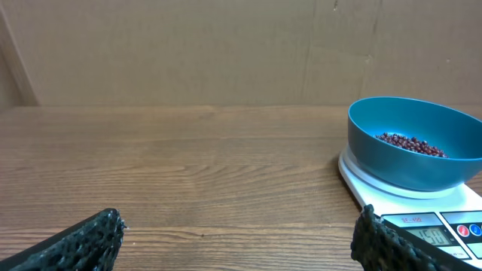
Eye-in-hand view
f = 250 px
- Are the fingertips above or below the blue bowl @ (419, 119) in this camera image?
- below
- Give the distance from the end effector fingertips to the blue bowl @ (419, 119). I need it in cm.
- 39.7cm
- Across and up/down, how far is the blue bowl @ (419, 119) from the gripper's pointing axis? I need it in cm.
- right: 27.4cm / down: 7.0cm
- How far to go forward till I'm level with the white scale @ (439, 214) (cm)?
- 14.5cm
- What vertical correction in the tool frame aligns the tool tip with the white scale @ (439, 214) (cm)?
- down: 13.6cm
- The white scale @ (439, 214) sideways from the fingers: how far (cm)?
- right: 23.3cm
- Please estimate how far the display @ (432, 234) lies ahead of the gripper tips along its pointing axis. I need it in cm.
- 12.1cm
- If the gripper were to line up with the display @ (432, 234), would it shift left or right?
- right
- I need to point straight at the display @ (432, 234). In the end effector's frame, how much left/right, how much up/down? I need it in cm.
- right: 21.0cm / down: 14.2cm
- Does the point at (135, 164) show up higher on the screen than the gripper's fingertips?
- yes
